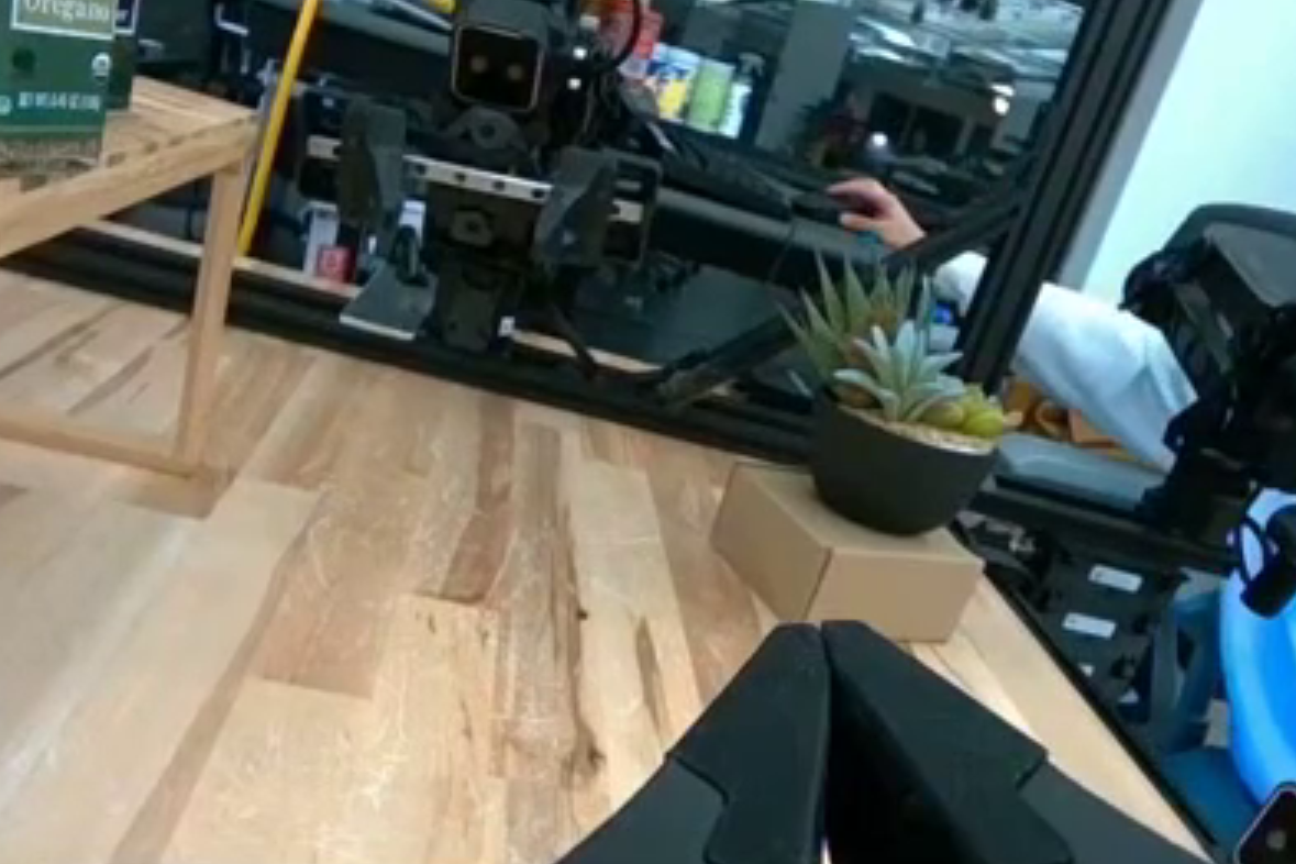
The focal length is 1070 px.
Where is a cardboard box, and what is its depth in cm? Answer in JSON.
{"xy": [829, 572], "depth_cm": 51.9}
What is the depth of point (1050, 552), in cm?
76.7
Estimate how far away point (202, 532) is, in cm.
46.4
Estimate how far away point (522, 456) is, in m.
0.65
